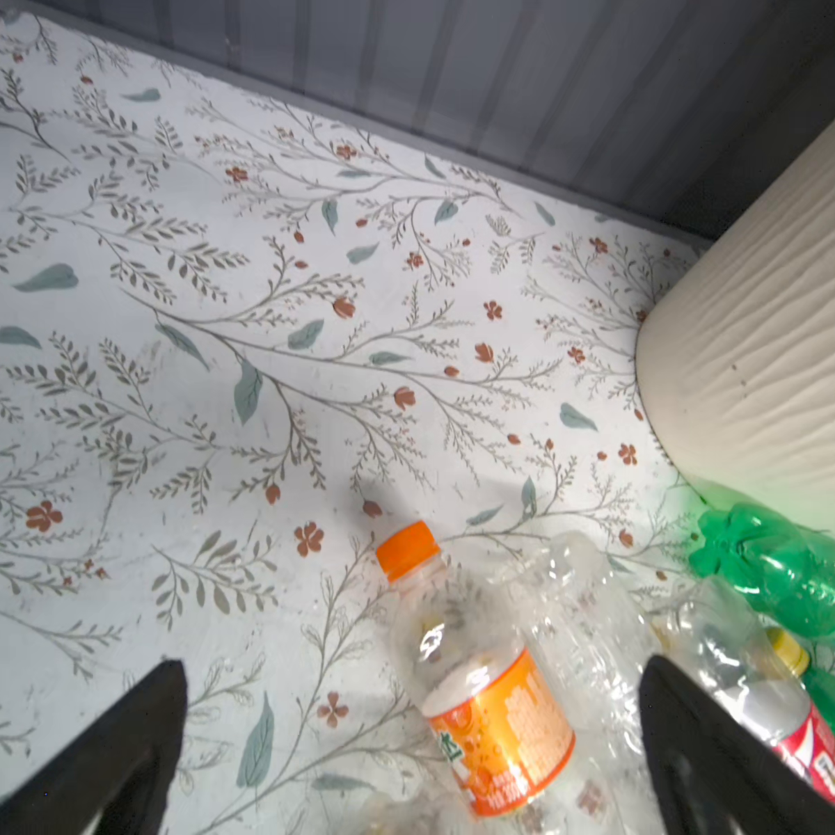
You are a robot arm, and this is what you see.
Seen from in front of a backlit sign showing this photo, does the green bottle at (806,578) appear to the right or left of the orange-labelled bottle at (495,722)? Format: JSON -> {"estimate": "right"}
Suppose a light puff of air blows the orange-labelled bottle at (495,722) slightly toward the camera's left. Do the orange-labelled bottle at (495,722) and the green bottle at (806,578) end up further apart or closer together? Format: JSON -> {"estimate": "further apart"}
